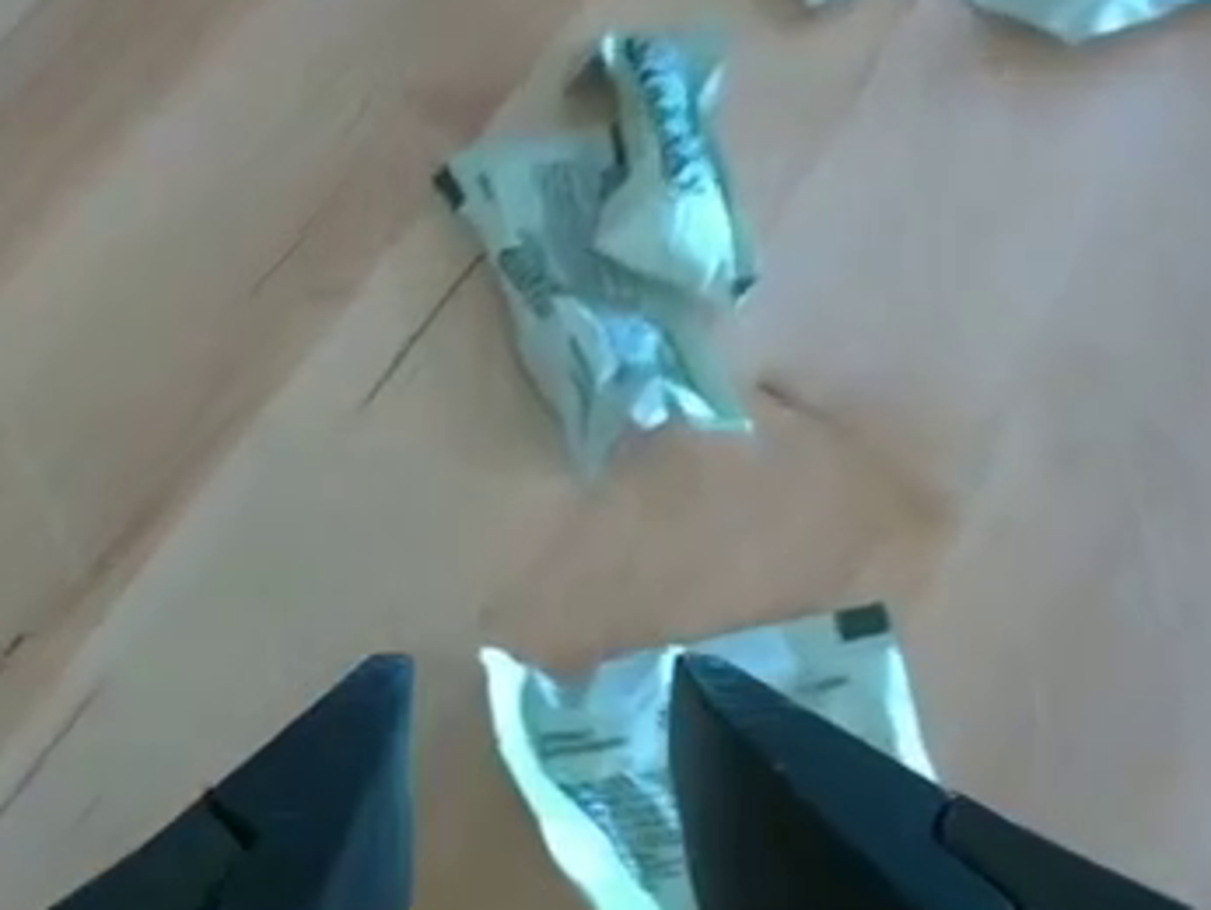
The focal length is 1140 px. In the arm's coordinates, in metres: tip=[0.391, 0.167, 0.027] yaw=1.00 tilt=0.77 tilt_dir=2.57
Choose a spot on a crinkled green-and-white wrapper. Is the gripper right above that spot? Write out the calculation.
Crinkled green-and-white wrapper: pixel (579, 722)
Spot straight below the gripper: (549, 767)
Offset right in the image ≈ 0.005 m
Offset up in the image ≈ 0.007 m
Image right, in the arm's axes = (cos(yaw), sin(yaw)) = (cos(1.00), sin(1.00)) = (0.540, 0.841)
Image up, in the arm's axes = (-sin(yaw), cos(yaw)) = (-0.841, 0.540)
Move = offset right × image right + offset up × image up = 0.005 × (0.540, 0.841) + 0.007 × (-0.841, 0.540) = (-0.003, 0.008) m
Goal = tip + move = (0.391, 0.167) + (-0.003, 0.008) = (0.388, 0.175) m
Distance to move = √((-0.003)² + 0.008²) = 0.009 m
Lined up (within 0.02 m)? 0.009 < 0.02, so yes
